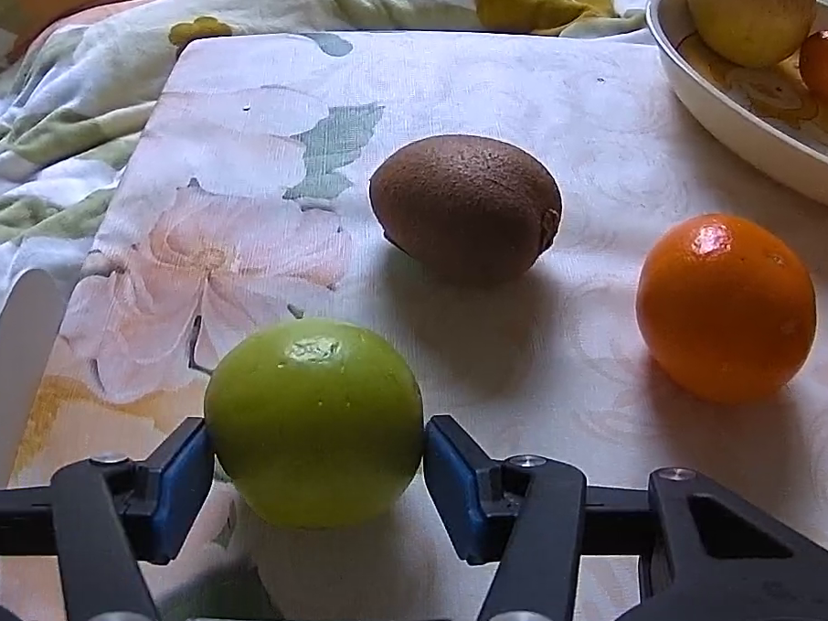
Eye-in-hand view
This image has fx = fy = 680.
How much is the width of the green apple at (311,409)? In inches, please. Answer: Approximately 1.7 in.
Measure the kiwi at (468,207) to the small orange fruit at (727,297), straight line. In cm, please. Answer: Best guess: 7.9 cm.
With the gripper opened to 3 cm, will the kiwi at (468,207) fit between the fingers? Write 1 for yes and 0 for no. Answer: 0
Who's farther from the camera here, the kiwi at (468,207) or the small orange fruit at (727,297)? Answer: It would be the kiwi.
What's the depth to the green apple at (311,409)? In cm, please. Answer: I'd say 13.2 cm.
